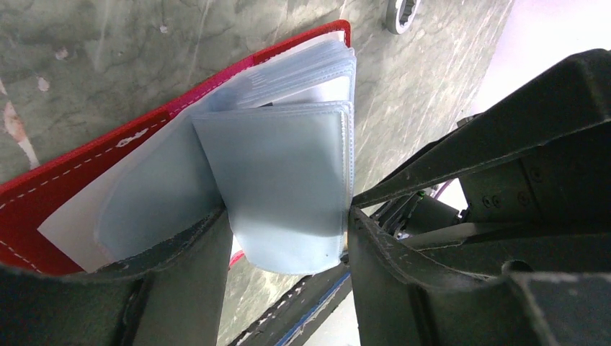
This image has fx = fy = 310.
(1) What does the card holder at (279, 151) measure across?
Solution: 5.3 centimetres
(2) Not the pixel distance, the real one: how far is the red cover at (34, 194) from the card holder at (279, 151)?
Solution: 7.3 centimetres
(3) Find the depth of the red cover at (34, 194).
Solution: 8.7 centimetres
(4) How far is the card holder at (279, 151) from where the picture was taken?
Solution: 11.1 centimetres
